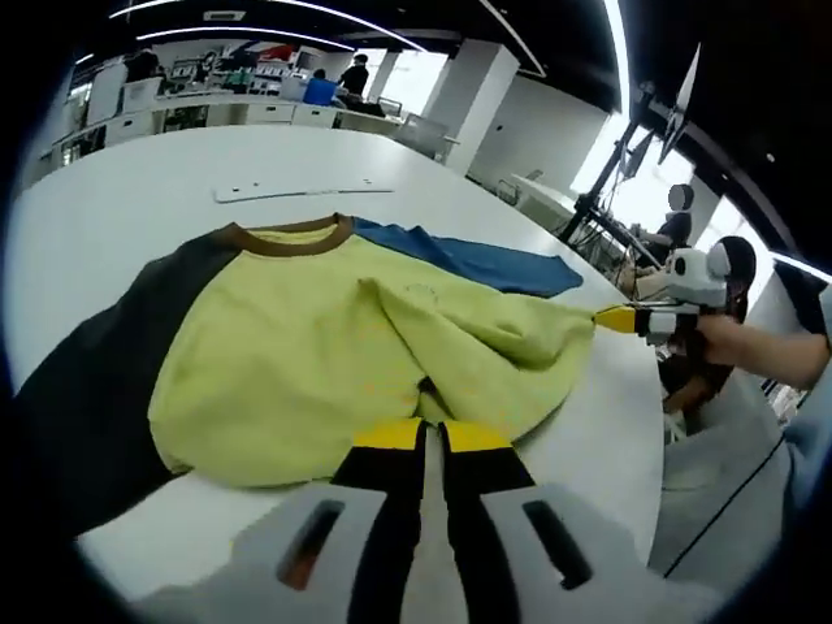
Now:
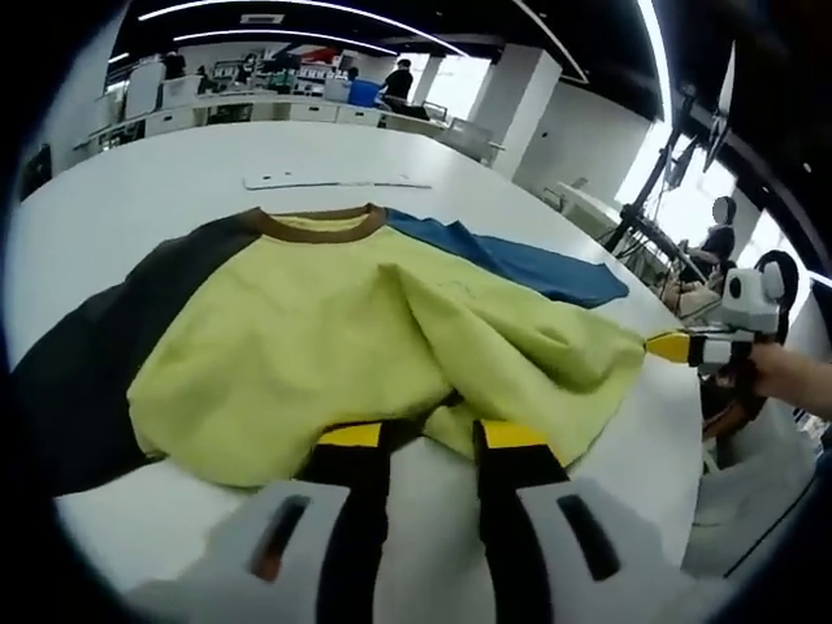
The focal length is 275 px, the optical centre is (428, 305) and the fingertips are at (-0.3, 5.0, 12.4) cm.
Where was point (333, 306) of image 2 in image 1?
[317, 316]
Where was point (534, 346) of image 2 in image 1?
[496, 340]
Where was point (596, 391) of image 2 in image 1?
[551, 368]
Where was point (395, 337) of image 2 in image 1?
[376, 340]
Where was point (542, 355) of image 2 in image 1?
[504, 346]
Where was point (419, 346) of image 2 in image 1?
[397, 347]
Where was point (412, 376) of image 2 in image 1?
[398, 376]
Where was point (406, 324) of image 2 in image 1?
[384, 328]
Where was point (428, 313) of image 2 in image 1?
[401, 318]
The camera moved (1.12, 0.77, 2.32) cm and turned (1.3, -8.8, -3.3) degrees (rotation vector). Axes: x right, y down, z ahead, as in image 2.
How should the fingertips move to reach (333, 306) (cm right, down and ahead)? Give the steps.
In image 1: (317, 316)
Lens distortion: too large to triangulate
Estimated depth ≈ 15.5 cm
Right of the camera ≈ -5.6 cm
Down from the camera ≈ 0.0 cm
Offset = (right, down, depth) - fingertips = (-5.6, 0.0, 15.5) - (-0.3, 5.0, 12.4) = (-5.3, -5.0, 3.1) cm
Would closing now pinch that exact spot? no
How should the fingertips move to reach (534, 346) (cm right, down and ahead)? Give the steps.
In image 1: (496, 340)
Lens distortion: small
Without the rotation = (496, 340) rotated by (-1.3, 8.8, 3.3) degrees = (541, 354)
Disparity in y = 354 - 346 = 8 px, too small to triangulate
Estimated depth ≈ 15.9 cm
Right of the camera ≈ 6.5 cm
Down from the camera ≈ 2.5 cm
Offset = (right, down, depth) - fingertips = (6.5, 2.5, 15.9) - (-0.3, 5.0, 12.4) = (6.8, -2.5, 3.5) cm
Would closing now pinch that exact spot? no
